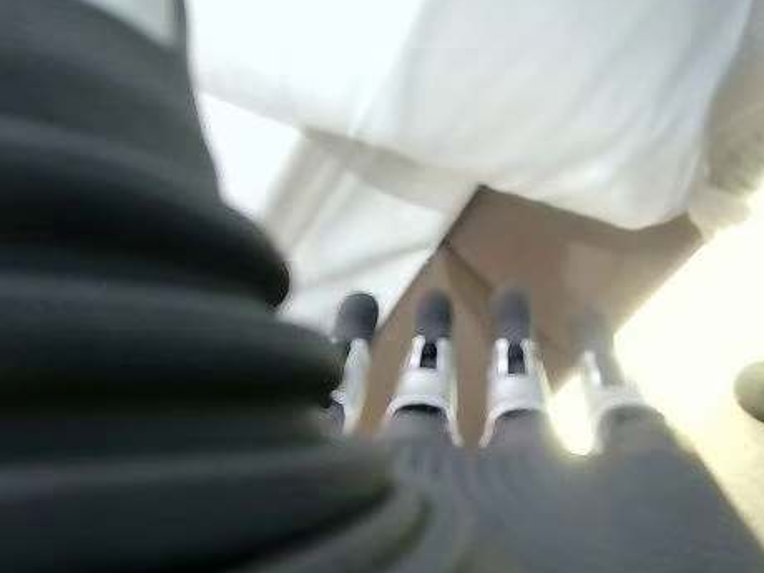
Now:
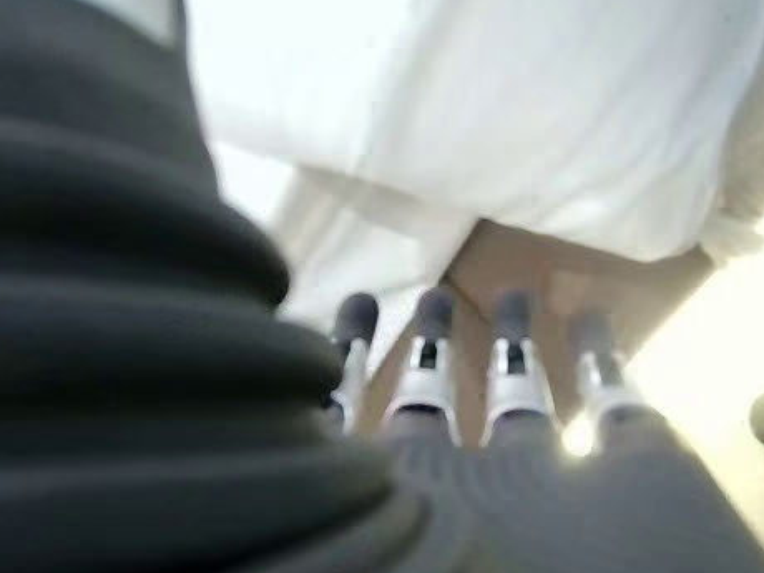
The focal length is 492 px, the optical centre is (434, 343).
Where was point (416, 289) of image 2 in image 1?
[415, 255]
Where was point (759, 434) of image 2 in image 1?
[743, 403]
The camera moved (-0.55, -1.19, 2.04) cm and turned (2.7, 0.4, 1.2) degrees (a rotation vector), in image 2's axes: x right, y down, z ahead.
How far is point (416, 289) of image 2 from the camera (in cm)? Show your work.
Match in image 1: (415, 255)
Lens distortion: small
Corrected for the turn = (415, 255) rotated by (-2.7, -0.4, -1.2) degrees = (410, 279)
Parallax in y = 279 - 289 = -10 px
Pixels from centre = 279 - 343 = -64 px
Depth = (focal length * move down - pixels from centre * move ahead) / parallax = (492 * (-1.19) - (-64) * 2.04) / (-10) = (-585.48 - (-130.56)) / (-10) = -454.92 / (-10) = 45.5 cm
